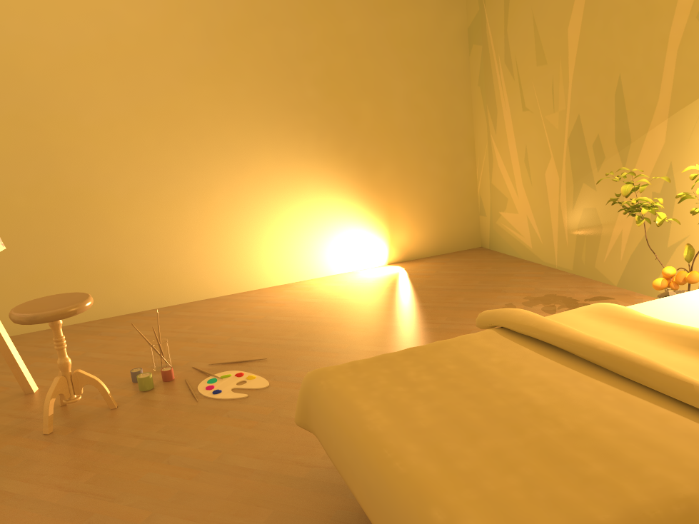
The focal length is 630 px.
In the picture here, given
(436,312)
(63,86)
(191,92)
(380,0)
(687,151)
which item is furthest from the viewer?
(380,0)

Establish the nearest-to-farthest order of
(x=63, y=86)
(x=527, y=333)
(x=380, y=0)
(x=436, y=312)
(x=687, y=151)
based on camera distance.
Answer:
(x=527, y=333)
(x=687, y=151)
(x=436, y=312)
(x=63, y=86)
(x=380, y=0)

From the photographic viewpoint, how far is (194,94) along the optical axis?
4471 millimetres

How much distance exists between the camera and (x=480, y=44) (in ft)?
16.2

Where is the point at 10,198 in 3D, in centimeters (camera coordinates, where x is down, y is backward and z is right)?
(-42, -420, -225)

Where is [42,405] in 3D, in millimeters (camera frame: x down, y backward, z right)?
(706, -3122, -1514)

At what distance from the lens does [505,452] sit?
1.47 m

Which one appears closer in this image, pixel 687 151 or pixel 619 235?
pixel 687 151

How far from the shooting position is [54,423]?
290cm

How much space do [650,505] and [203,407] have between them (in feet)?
6.84

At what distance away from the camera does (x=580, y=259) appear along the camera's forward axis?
14.0 ft

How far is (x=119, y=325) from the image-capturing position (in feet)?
14.2

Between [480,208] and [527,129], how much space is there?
3.18 feet

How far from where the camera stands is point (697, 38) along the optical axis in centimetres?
314

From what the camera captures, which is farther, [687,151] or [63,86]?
[63,86]

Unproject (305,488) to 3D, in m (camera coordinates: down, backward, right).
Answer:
(0.78, -2.17, -0.15)

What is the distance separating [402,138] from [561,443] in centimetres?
384

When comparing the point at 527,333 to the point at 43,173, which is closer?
the point at 527,333

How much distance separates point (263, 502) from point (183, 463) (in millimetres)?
462

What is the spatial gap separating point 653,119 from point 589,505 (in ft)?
9.28

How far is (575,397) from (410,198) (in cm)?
359

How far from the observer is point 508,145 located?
4837mm

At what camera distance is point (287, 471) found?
2.29m
